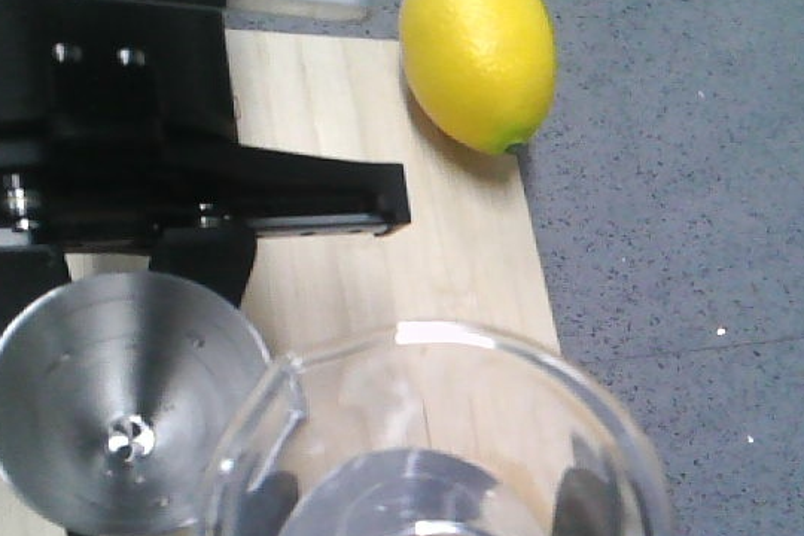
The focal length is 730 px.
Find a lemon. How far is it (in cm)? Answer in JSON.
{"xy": [477, 37], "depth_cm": 29.0}
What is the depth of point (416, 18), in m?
0.30
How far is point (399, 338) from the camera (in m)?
0.09
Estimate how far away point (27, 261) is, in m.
0.16
